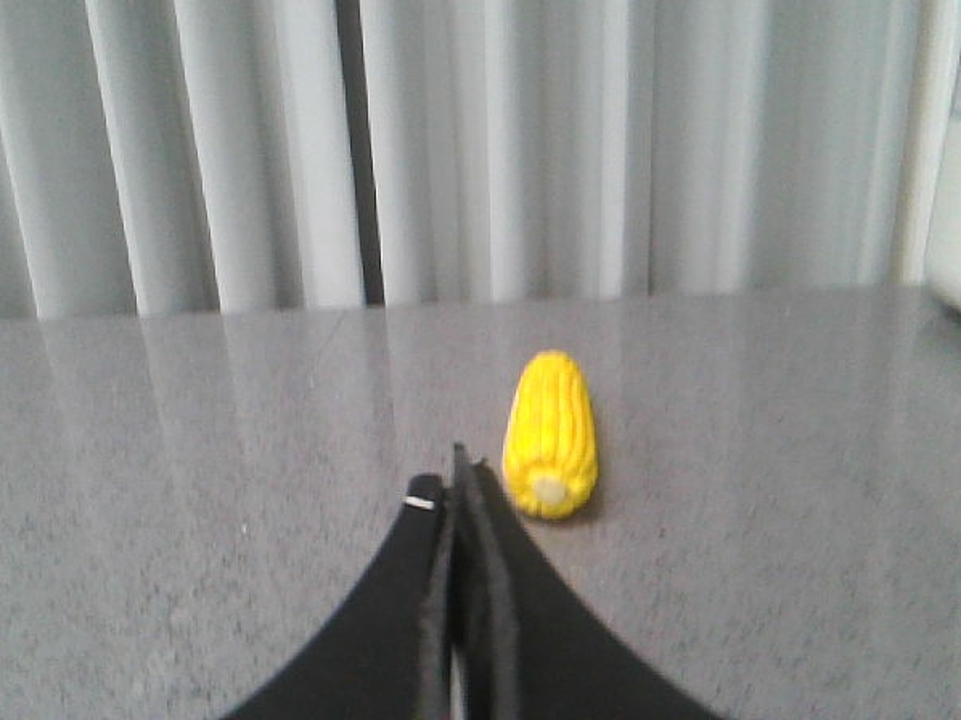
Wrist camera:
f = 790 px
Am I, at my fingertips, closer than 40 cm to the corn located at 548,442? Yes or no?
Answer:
yes
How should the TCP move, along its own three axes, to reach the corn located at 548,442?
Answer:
5.1 cm right / 13.7 cm down / 26.8 cm forward
